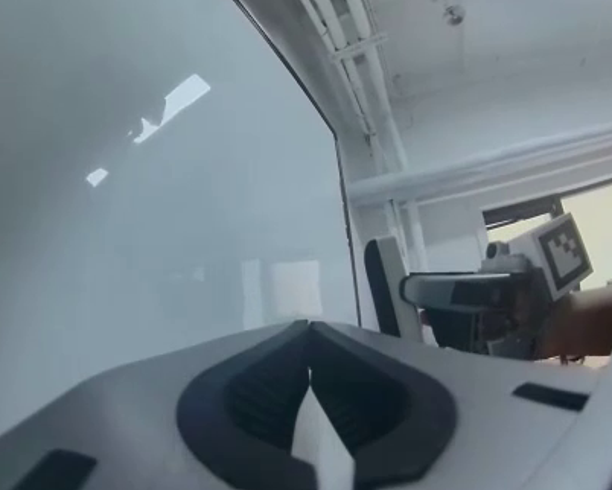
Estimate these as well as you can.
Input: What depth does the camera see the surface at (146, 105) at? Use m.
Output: 0.13 m.
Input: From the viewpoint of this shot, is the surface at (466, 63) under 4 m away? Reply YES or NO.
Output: YES.
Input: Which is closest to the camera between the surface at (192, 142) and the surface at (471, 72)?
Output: The surface at (192, 142).
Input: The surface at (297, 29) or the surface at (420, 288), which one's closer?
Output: The surface at (420, 288).
